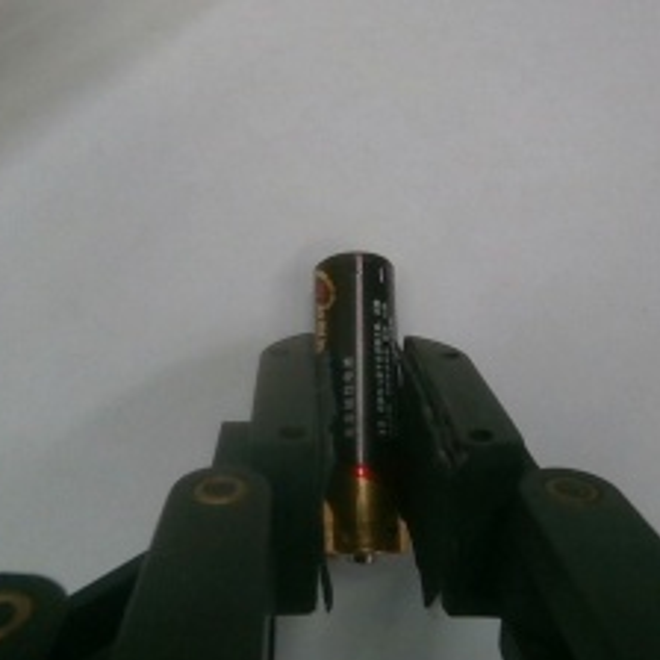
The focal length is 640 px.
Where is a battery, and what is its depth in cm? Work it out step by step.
Position in the image: (355, 319)
Edges: (351, 253), (370, 559)
Apparent size = √((370 - 351)² + (559 - 253)²) = 307 px
True size ≈ 4.4 cm
Depth = focal length · true size / apparent size = 640 · 4.4 / 307 = 9.2 cm
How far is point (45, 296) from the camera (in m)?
0.11
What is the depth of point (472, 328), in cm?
12.5
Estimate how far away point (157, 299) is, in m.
0.12
